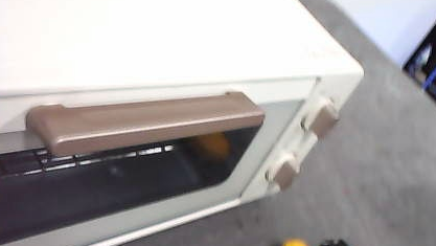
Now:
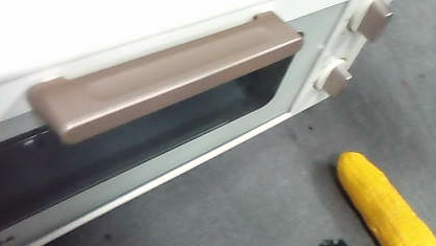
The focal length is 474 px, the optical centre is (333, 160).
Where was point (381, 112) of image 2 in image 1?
[324, 214]
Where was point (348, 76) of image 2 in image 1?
[298, 170]
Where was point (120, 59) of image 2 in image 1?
[112, 100]
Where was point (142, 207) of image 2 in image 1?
out of view
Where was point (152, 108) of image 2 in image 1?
[131, 141]
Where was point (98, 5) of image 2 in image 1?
[102, 58]
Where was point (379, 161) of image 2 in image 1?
out of view
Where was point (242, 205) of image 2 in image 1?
out of view
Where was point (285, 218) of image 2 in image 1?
out of view
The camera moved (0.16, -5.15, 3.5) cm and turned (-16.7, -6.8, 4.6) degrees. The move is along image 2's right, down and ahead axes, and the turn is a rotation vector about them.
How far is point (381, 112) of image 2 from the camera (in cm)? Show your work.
In image 1: (324, 214)
Lens distortion: small
Without the rotation = (324, 214) rotated by (16.7, 6.8, -4.6) degrees = (380, 73)
Shift in y = 73 - 112 = -39 px
Pixels from centre = 73 - 160 = -87 px
Depth = (focal length * move down - pixels from centre * move ahead) / shift = (474 * (-5.15) - (-87) * 3.5) / (-39) = (-2441.1 - (-304.5)) / (-39) = -2136.6 / (-39) = 54.8 cm
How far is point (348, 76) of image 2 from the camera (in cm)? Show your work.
In image 1: (298, 170)
Lens distortion: small
Without the rotation = (298, 170) rotated by (16.7, 6.8, -4.6) degrees = (350, 29)
Shift in y = 29 - 76 = -47 px
Pixels from centre = 29 - 160 = -131 px
Depth = (focal length * move down - pixels from centre * move ahead) / shift = (474 * (-5.15) - (-131) * 3.5) / (-47) = (-2441.1 - (-458.5)) / (-47) = -1982.6 / (-47) = 42.2 cm
